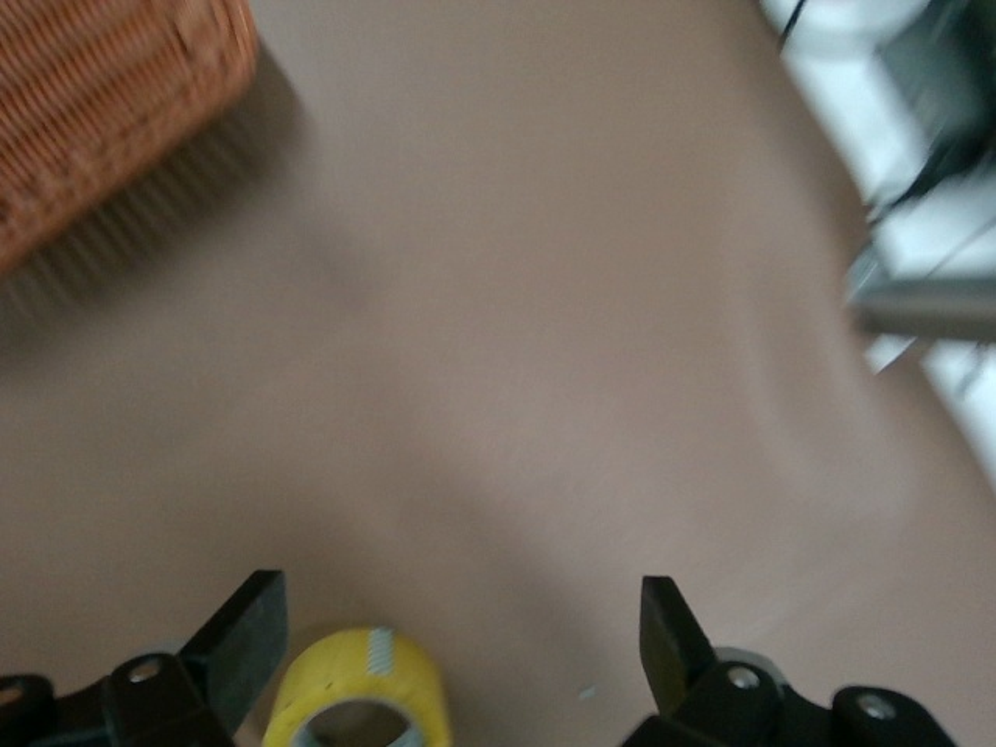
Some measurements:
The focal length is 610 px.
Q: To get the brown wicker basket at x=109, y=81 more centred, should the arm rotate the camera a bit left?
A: yes
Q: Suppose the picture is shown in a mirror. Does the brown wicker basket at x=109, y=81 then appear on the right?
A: yes
